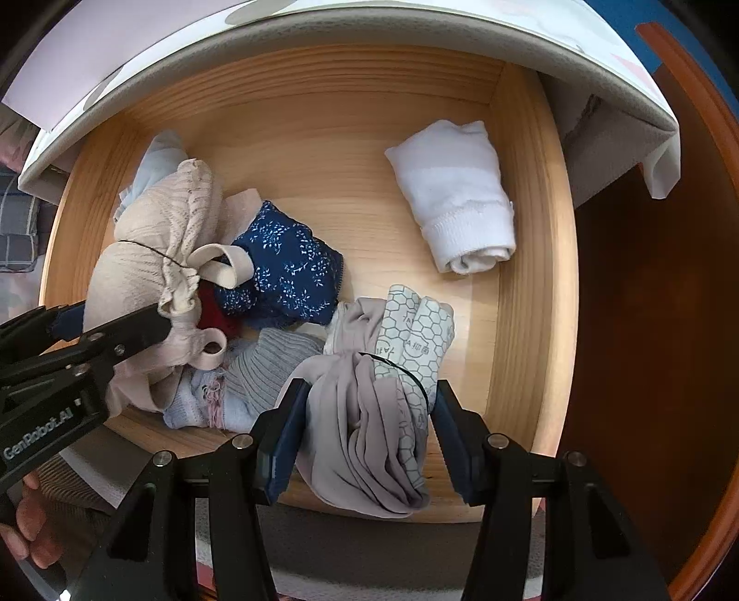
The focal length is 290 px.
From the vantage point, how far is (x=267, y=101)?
0.22 meters

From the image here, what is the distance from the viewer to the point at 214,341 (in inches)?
5.36

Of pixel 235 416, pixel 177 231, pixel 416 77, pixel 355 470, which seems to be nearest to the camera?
pixel 355 470

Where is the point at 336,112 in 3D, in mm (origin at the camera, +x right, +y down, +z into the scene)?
(-29, -195, 226)

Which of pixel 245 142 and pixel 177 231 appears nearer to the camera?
pixel 177 231

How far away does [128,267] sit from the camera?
9.7 centimetres

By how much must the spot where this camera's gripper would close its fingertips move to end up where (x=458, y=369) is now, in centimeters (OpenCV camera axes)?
(6.8, 0.6, 7.5)

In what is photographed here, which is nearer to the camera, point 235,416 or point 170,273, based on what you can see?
point 170,273

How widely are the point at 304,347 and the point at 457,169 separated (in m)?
0.14

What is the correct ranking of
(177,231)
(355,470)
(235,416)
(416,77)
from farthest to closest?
(416,77)
(235,416)
(177,231)
(355,470)

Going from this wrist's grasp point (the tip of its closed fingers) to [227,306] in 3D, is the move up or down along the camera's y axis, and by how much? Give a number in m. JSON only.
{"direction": "up", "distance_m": 0.040}

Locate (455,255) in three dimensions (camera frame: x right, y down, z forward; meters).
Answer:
(0.053, -0.034, 0.161)

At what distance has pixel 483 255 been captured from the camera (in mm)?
169

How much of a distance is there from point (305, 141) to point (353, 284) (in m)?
0.15

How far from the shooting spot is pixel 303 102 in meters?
0.23

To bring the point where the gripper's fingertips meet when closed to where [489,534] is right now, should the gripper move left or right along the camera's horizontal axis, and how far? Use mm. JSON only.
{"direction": "right", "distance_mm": 24}

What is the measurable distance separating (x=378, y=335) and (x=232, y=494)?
0.243 ft

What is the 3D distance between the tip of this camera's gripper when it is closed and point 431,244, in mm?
99

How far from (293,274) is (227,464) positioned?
0.10m

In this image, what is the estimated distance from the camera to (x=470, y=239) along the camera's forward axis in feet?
0.52

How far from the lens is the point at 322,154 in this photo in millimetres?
227

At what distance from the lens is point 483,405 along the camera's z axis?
19.8 cm

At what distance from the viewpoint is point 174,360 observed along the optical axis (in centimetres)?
12.1

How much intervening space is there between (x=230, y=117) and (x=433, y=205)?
0.26 meters

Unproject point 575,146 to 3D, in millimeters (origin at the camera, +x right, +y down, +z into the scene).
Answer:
(149, -119, 135)

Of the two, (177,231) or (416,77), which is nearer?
(177,231)

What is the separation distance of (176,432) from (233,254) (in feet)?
0.41
